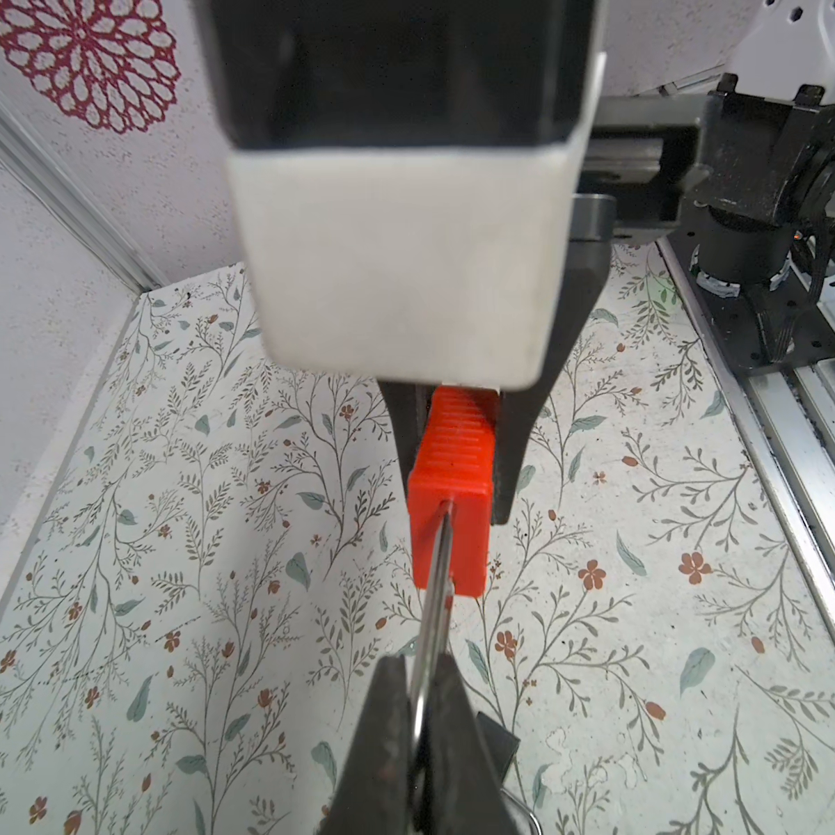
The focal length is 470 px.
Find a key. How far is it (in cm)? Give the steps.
Pixel: (435, 595)
Edges: (415, 751), (452, 503)
Apparent size = √((452 − 415)² + (751 − 503)²) = 251 px
Physical size ≈ 5.0 cm
Depth = focal length × physical size / apparent size = 470 × 5.0 / 251 = 9.4 cm
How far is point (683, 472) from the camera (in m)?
0.34
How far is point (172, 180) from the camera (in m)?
0.67
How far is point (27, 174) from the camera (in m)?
0.64
